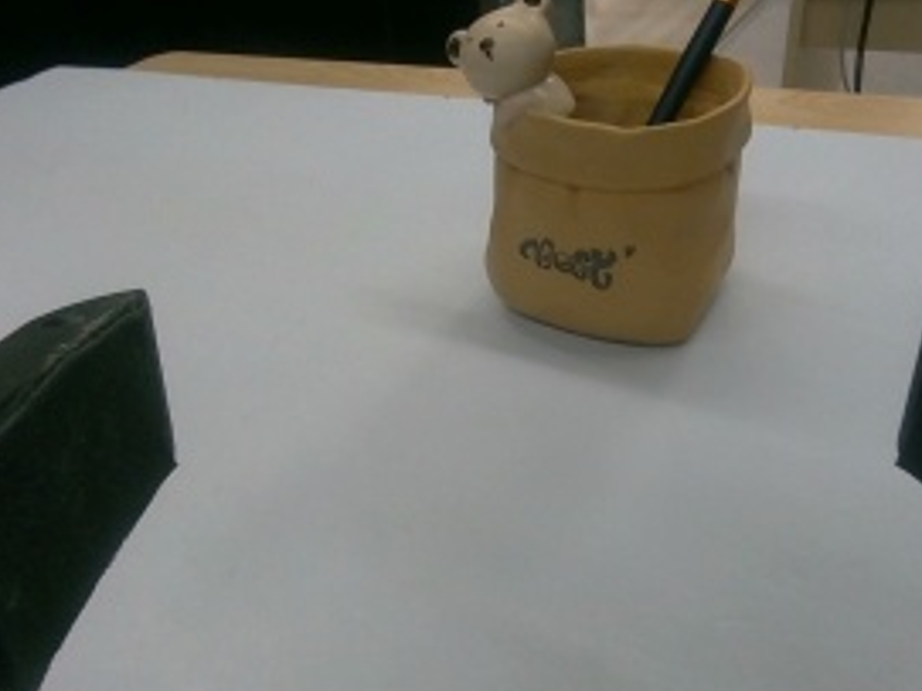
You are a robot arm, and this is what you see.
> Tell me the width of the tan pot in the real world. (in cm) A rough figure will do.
7 cm
